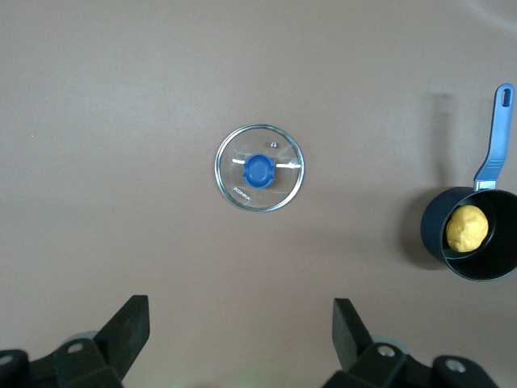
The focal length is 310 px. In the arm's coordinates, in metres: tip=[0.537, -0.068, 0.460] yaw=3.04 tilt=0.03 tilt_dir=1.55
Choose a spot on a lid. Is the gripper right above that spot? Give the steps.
Lid: at (258, 167)
Where the gripper would land: (255, 200)
Offset right in the image ≈ 0.008 m
Offset up in the image ≈ 0.067 m
Image right, in the arm's axes = (cos(yaw), sin(yaw)) = (cos(3.04), sin(3.04)) = (-0.995, 0.101)
Image up, in the arm's axes = (-sin(yaw), cos(yaw)) = (-0.101, -0.995)
Move = offset right · image right + offset up · image up = 0.008 · (-0.995, 0.101) + 0.067 · (-0.101, -0.995) = (-0.015, -0.066) m
Goal = tip + move = (0.537, -0.068) + (-0.015, -0.066) = (0.522, -0.134) m
Distance to move = √((-0.015)² + (-0.066)²) = 0.068 m
Lined up (within 0.02 m)? 0.068 ≥ 0.02, so no
